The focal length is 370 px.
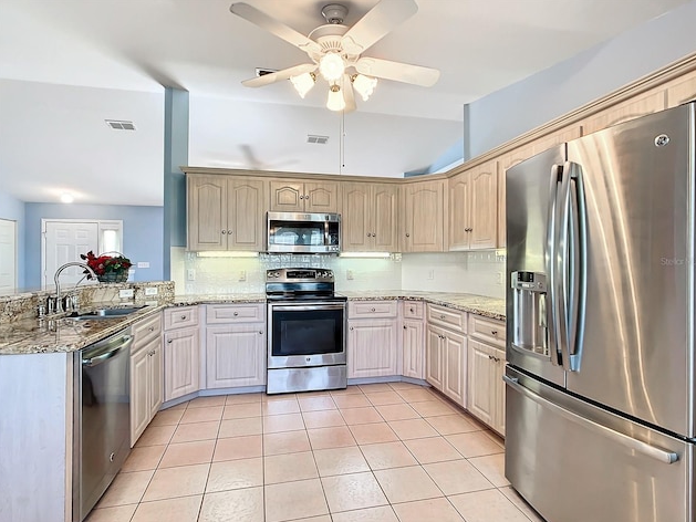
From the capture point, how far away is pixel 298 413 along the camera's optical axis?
3006mm

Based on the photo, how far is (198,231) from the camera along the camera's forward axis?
3621 mm

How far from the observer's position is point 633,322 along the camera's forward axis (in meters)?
1.33

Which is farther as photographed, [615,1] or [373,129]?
[373,129]

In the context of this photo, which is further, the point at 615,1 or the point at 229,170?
the point at 229,170

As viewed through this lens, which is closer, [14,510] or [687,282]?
[687,282]

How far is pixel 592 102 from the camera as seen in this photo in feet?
6.96

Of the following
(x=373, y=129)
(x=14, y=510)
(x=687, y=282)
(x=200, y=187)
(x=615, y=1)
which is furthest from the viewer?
(x=373, y=129)

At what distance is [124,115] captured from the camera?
4.62 meters

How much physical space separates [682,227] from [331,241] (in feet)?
9.70

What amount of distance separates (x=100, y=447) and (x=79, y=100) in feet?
13.4

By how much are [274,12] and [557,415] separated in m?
2.75

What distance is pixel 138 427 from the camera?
2411 mm

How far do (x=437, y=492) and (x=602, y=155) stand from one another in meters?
1.80

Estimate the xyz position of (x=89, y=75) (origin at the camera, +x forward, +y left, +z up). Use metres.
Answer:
(3.36, 2.33, 1.67)

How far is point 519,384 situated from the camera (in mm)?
1922

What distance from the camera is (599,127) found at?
2.12m

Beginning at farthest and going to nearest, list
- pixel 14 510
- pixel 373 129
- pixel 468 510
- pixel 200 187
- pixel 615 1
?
pixel 373 129, pixel 200 187, pixel 615 1, pixel 468 510, pixel 14 510

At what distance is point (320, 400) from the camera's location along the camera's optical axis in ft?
10.7

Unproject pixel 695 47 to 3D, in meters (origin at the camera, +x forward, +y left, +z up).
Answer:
(2.08, -1.94, 1.20)

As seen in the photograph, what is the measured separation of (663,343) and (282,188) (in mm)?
3271

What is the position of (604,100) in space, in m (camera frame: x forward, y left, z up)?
(2.05, -1.41, 0.88)

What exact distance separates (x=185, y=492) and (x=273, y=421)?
92cm
